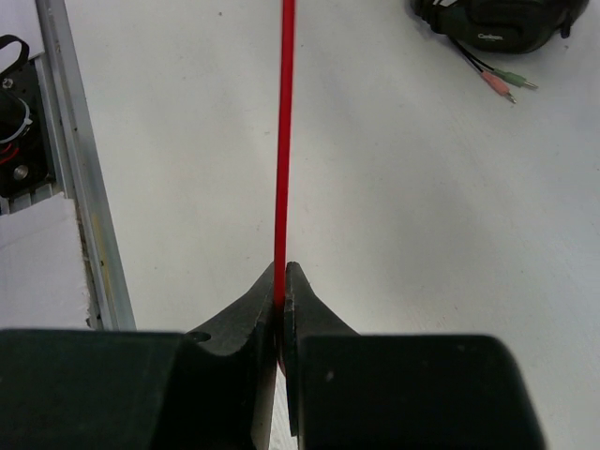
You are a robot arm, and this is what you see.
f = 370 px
Looking through the camera, the point at (163, 221) is about 40.8 centimetres away.
The point at (547, 329) sits 31.2 centimetres from the camera.
Checking the point at (510, 325) against the point at (23, 65), the farther from the camera turns out to be the point at (23, 65).
In camera coordinates, the point at (521, 194) has a depth of 34.9 centimetres.
Seen from the camera, the point at (563, 26) lies at a depth of 34.0 centimetres.
In camera coordinates, the point at (176, 42) has a depth of 48.1 centimetres.
Taking depth into account, the point at (163, 221) and the point at (510, 325) are 36.0 centimetres apart.
